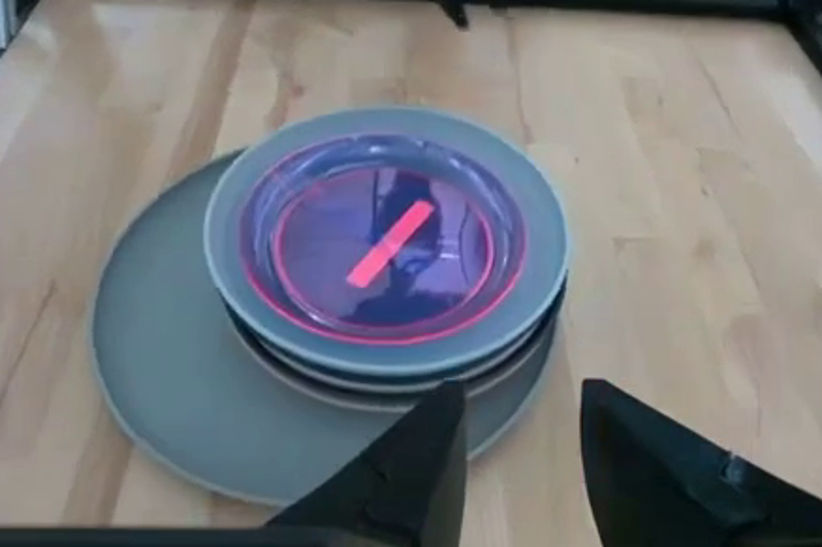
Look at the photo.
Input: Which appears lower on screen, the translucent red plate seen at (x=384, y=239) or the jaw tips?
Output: the jaw tips
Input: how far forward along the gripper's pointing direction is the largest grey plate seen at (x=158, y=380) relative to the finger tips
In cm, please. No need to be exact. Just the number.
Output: 18
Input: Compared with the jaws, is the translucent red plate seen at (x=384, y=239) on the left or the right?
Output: left
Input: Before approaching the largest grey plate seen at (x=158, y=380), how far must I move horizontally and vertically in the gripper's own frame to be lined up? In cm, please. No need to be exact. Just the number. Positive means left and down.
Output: (16, 9)
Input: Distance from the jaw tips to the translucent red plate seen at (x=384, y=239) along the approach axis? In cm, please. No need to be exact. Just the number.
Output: 23
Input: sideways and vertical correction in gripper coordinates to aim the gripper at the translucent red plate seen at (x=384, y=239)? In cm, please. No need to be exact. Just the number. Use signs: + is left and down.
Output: (5, 3)
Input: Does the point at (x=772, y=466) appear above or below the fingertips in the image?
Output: below
